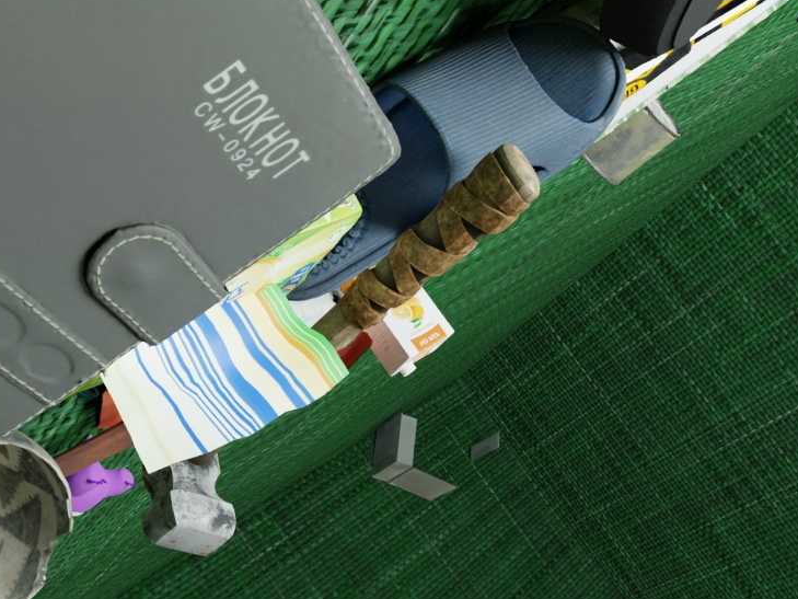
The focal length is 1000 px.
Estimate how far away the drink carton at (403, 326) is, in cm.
90.3
